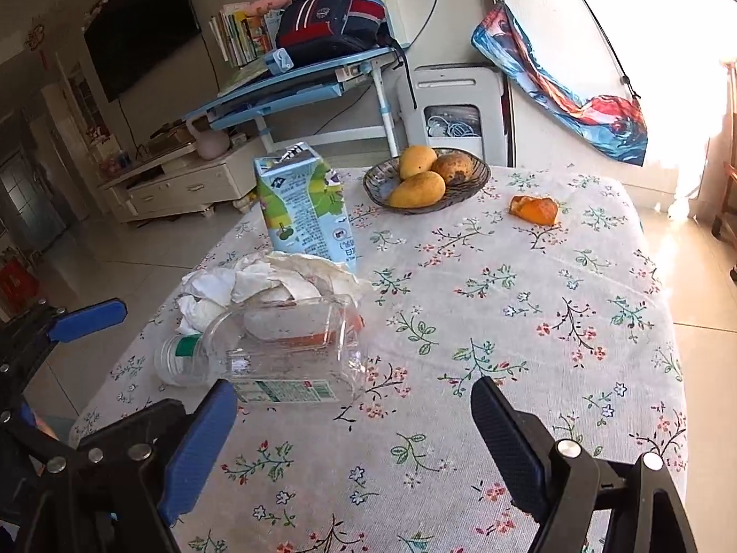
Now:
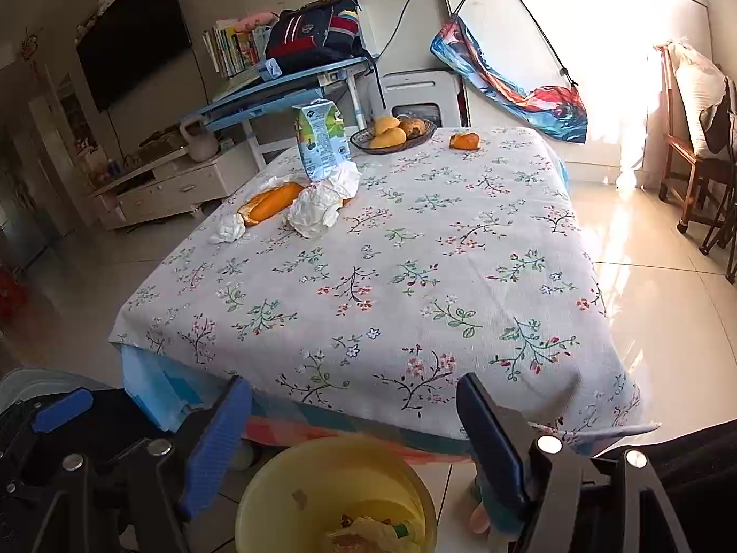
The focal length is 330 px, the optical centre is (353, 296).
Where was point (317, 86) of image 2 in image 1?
[334, 81]
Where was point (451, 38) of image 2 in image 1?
[497, 29]
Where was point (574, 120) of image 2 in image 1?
[633, 138]
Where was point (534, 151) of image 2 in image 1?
[633, 239]
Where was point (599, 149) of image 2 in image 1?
[655, 173]
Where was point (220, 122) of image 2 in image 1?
[227, 119]
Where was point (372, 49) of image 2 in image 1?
[401, 38]
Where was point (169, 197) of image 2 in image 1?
[179, 195]
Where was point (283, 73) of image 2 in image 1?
[295, 65]
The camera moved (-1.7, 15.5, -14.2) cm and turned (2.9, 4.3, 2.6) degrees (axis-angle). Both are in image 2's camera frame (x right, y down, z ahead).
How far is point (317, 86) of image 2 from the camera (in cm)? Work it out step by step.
In image 1: (334, 81)
Lens distortion: too large to triangulate
Estimated depth ≈ 98.0 cm
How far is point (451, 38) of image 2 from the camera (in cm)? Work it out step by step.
In image 1: (497, 29)
Lens distortion: too large to triangulate
Estimated depth ≈ 85.2 cm
